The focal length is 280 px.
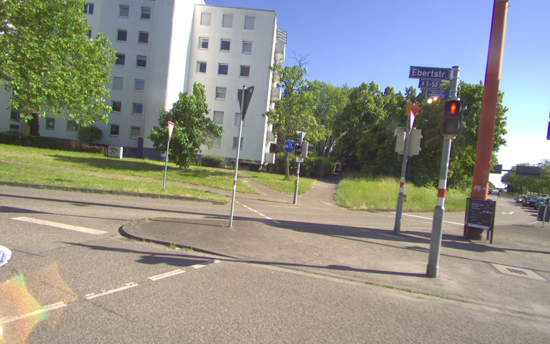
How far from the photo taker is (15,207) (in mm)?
6558

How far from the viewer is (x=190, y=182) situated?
1802 cm

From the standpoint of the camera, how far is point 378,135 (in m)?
30.6

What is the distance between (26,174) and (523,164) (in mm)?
79542

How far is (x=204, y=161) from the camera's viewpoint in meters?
29.0

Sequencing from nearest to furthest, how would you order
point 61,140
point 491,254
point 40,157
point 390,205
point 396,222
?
point 491,254 < point 396,222 < point 390,205 < point 40,157 < point 61,140

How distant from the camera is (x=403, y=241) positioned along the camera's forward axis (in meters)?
7.67

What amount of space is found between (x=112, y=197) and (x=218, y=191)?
644 cm

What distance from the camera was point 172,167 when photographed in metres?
22.4

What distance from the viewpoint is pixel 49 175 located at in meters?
12.9

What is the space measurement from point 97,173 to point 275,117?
42.0ft

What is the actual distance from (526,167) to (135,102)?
75100 millimetres

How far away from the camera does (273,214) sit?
1000 centimetres

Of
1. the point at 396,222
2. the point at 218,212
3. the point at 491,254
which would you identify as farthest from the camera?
the point at 396,222

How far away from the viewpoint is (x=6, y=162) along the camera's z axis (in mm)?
16140

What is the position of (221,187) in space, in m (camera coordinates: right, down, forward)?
(-3.34, 0.42, 17.07)

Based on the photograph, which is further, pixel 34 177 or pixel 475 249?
pixel 34 177

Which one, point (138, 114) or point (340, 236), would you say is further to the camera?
point (138, 114)

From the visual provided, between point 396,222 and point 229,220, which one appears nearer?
point 229,220

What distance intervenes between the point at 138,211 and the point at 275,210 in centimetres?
501

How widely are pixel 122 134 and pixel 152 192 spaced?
27.6m

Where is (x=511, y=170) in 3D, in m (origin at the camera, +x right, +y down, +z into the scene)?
(50.49, -1.80, 60.76)

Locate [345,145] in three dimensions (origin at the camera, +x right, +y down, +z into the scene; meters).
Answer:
(11.69, -5.58, 47.88)
